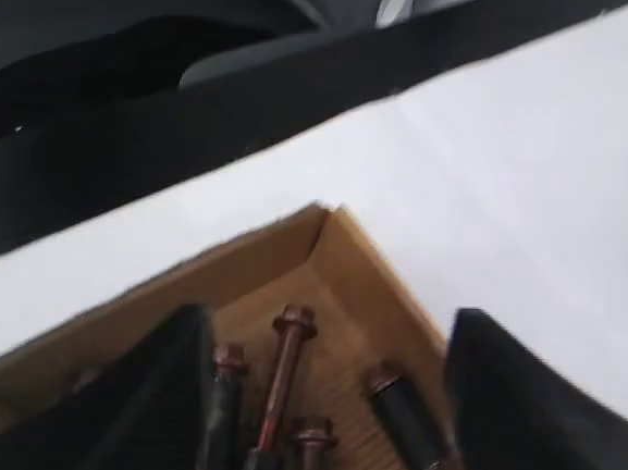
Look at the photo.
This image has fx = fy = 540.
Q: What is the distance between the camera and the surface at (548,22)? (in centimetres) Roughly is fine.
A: 44 centimetres
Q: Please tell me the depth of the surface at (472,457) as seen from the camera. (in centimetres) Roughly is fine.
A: 11 centimetres
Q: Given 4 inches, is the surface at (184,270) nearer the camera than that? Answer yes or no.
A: no
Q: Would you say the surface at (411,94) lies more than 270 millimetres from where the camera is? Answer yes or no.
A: yes
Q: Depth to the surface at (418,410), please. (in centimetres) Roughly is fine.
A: 23 centimetres
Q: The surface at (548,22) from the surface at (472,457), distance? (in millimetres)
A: 430 millimetres
